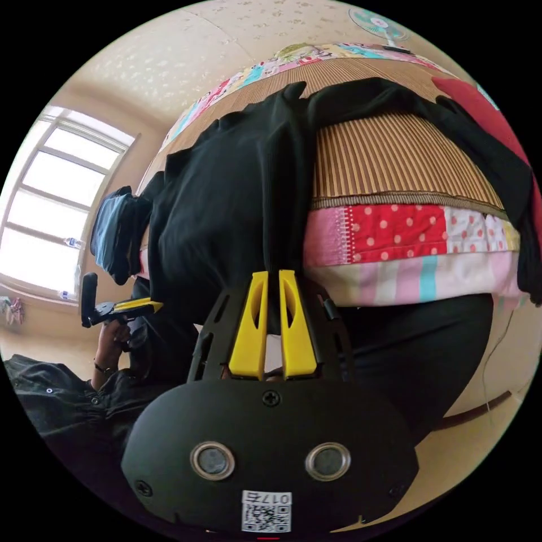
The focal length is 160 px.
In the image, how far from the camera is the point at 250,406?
0.043 metres
